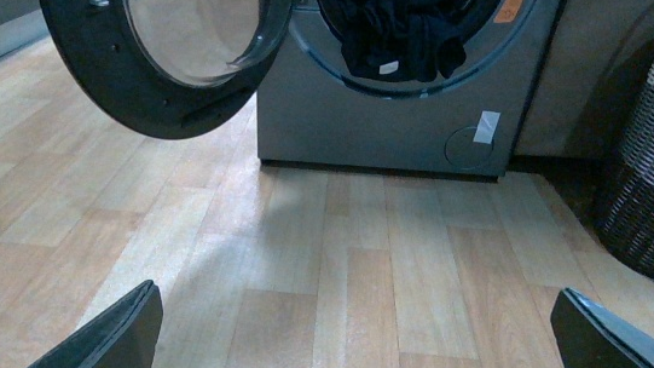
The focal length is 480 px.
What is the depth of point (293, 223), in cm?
103.7
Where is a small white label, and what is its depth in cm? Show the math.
Location: (490, 119)
Endpoints: (482, 143), (491, 112)
Span in the image = √((491 - 482)² + (143 - 112)²) = 32 px
Actual span ≈ 7.5 cm
Distance = focal length × actual span / span in the image = 480 × 7.5 / 32 = 112.5 cm
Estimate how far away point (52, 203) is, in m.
1.046
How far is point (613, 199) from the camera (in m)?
1.021
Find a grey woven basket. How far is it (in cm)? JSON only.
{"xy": [644, 199], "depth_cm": 93.6}
